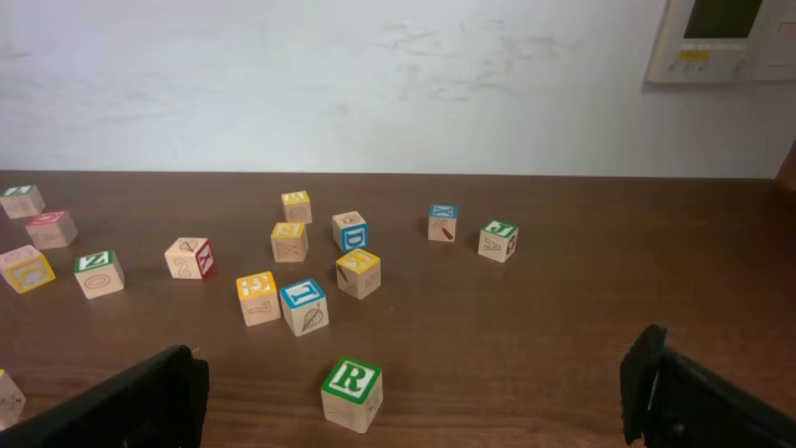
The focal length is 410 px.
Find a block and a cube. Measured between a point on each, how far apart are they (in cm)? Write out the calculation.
Block: pixel (352, 391), depth ≈ 25.1 cm
Cube: pixel (357, 266), depth ≈ 36.4 cm
Offset in the image plane ≈ 6.6 cm
Depth offset = 36.4 - 25.1 = 11.3 cm
Distance = √(offset in the image plane² + depth offset²) = √(6.6² + 11.3²) = 13.1 cm
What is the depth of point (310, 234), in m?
0.470
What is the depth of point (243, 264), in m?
0.421
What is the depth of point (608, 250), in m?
0.443
